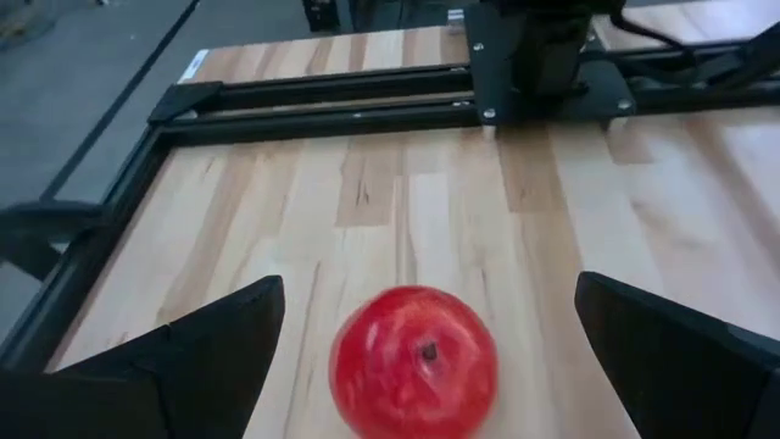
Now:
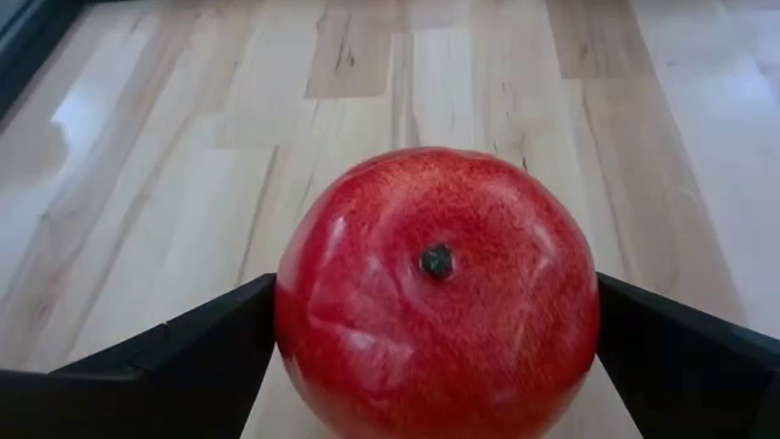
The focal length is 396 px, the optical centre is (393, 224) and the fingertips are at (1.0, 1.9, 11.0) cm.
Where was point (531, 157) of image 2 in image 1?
[488, 272]
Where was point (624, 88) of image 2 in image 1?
[548, 219]
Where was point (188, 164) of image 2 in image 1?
[258, 274]
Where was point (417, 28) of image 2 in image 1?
[411, 173]
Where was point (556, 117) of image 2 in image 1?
[504, 242]
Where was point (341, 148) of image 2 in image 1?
[363, 262]
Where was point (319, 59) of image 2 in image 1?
[344, 195]
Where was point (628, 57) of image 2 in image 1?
[551, 197]
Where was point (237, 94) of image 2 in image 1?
[287, 222]
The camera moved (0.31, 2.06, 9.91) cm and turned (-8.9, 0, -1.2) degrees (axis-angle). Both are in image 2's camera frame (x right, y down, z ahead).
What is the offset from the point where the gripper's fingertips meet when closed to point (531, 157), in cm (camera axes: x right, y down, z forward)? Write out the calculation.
Same point in image 1: (488, 272)
Lens distortion: small
Without the rotation = (488, 272) rotated by (8.9, 0, 1.2) degrees = (487, 212)
Parallax in y = 212 - 157 = 55 px
Pixels from centre = 212 - 224 = -12 px
Depth = (focal length × move down - pixels from centre × move ahead) / parallax = (396 × 2.06 - (-12) × 9.91) / 55 = (815.76 - (-118.92)) / 55 = 934.68 / 55 = 17.0 cm
Right of the camera = (x - centre x) × depth / focal length = (531 - 393) × 17.0 / 396 = 5.9 cm
Down from the camera = (y - centre y) × depth / focal length = (157 - 224) × 17.0 / 396 = -2.9 cm
Offset = (right, down, depth) - fingertips = (5.9, -2.9, 17.0) - (1.0, 1.9, 11.0) = (4.9, -4.8, 6.0) cm
Between the fingers? no
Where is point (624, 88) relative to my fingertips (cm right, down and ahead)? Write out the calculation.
Same point in image 1: (548, 219)
Lens distortion: small
Without the rotation = (548, 219) rotated by (8.9, 0, 1.2) degrees = (551, 160)
Parallax in x = 551 - 624 = -73 px
Pixels from centre = 551 - 393 = 158 px
Depth = (focal length × move right - pixels from centre × move ahead) / parallax = (396 × 0.31 - 158 × 9.91) / (-73) = (122.76 - 1565.78) / (-73) = -1443.02 / (-73) = 19.8 cm
Right of the camera ≈ 11.7 cm
Down from the camera ≈ -6.9 cm
Offset = (right, down, depth) - fingertips = (11.7, -6.9, 19.8) - (1.0, 1.9, 11.0) = (10.7, -8.8, 8.8) cm
Between the fingers? no
